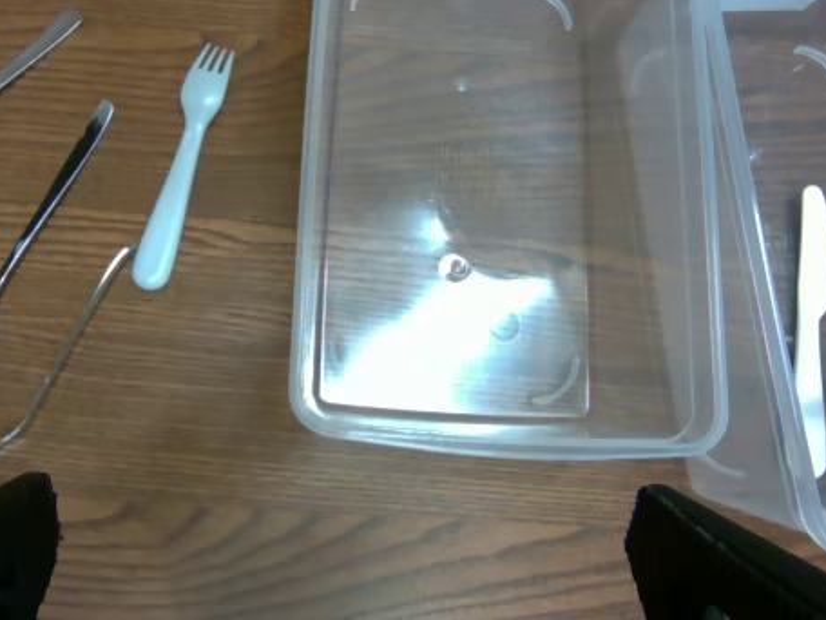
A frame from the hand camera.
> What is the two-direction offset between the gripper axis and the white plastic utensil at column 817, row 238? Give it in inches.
right 11.4in / down 2.1in
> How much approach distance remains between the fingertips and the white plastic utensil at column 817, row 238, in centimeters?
26.8cm
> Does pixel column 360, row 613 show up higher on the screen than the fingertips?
no
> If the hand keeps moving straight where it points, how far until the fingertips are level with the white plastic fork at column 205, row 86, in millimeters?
307mm
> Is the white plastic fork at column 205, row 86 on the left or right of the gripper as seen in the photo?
left
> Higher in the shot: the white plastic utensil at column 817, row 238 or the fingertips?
the white plastic utensil at column 817, row 238
